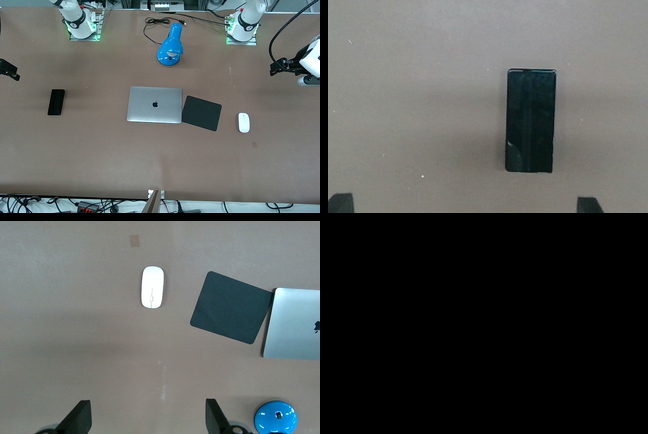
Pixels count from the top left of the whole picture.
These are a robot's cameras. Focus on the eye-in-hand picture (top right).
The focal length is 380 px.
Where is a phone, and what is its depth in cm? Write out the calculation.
Position in the image: (530, 119)
Edge pixels: (528, 172), (532, 69)
Apparent size = sqrt((532 - 528)**2 + (172 - 69)**2) = 103 px
Actual size ~ 15.4 cm
Distance from the camera = focal length * actual size / apparent size = 380 * 15.4 / 103 = 56.8 cm
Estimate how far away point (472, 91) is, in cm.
57.0
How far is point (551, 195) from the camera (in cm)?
58.3
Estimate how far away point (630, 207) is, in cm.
58.1
